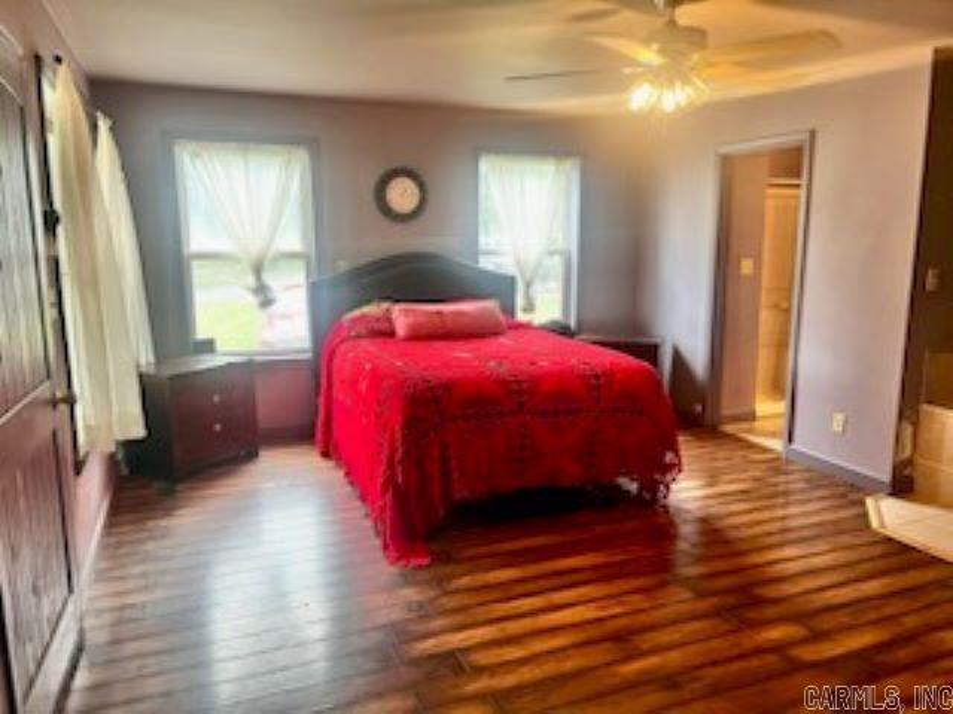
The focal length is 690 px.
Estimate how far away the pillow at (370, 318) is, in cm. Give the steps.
Edges: (340, 319), (391, 319)
Real size: about 34.2 cm
Apparent size = 391 - 340 = 51 px
Distance = focal length * real size / apparent size = 690 * 34.2 / 51 = 462.7 cm
